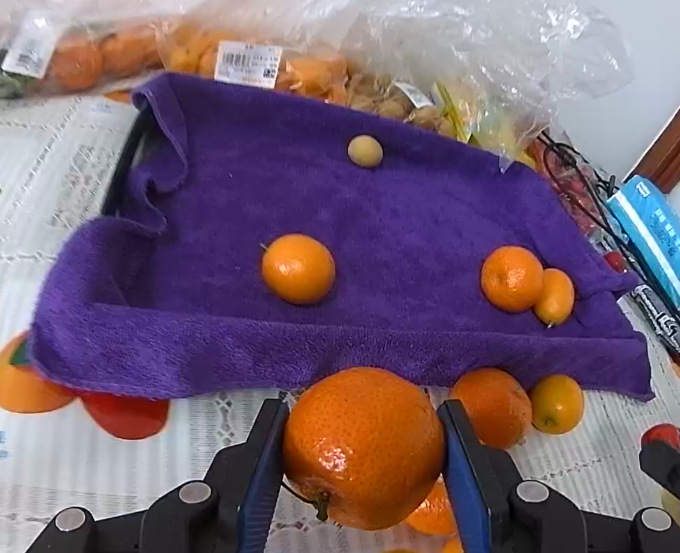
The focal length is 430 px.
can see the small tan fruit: True
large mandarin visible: True
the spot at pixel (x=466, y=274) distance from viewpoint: 28 cm
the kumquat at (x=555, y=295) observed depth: 26 cm
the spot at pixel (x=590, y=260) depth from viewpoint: 30 cm
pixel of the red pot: Can't see any red pot
